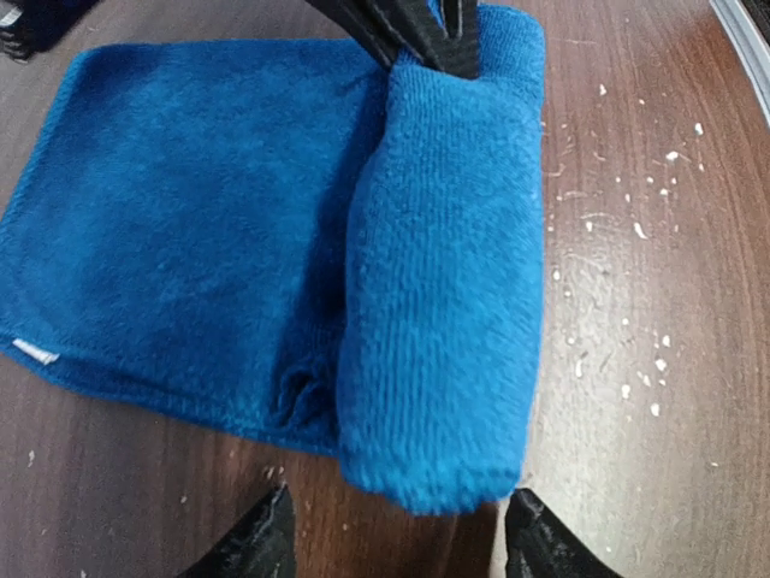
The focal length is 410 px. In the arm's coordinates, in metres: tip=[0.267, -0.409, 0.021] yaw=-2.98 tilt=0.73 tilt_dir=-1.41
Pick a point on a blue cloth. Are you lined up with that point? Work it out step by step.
Blue cloth: at (268, 241)
Going straight down, the gripper lands at: (399, 505)
Offset right in the picture ≈ -0.037 m
Offset up in the picture ≈ 0.072 m
Picture right, in the arm's axes = (cos(yaw), sin(yaw)) = (cos(-2.98), sin(-2.98)) = (-0.987, -0.161)
Picture up, in the arm's axes = (-sin(yaw), cos(yaw)) = (0.161, -0.987)
Move = offset right · picture right + offset up · picture up = -0.037 · (-0.987, -0.161) + 0.072 · (0.161, -0.987) = (0.048, -0.065) m
New position = tip + move = (0.267, -0.409) + (0.048, -0.065) = (0.315, -0.474) m
Length of the move = √(0.048² + (-0.065)²) = 0.081 m
Lined up (within 0.02 m)? 0.081 ≥ 0.02, so no
